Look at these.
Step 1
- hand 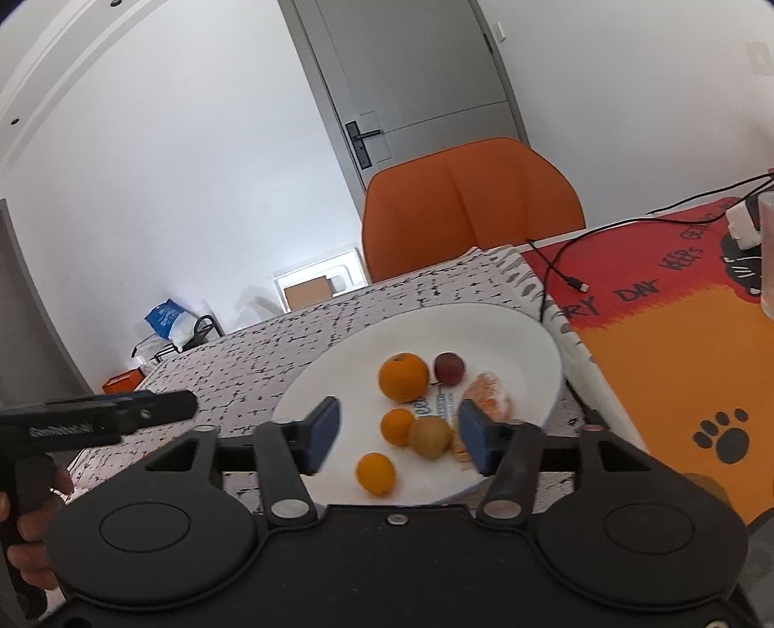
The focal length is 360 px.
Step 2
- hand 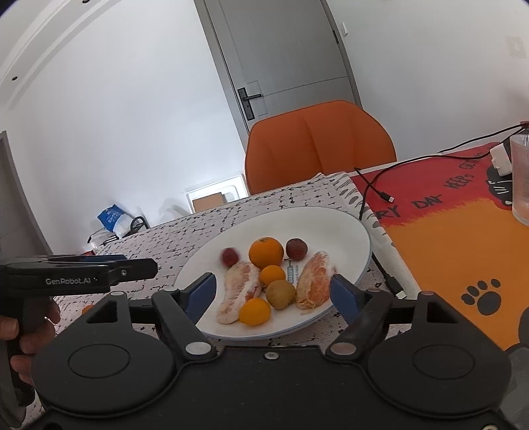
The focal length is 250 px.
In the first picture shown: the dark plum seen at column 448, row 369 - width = 0.024 metres
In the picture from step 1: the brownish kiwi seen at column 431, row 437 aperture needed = 0.027 metres
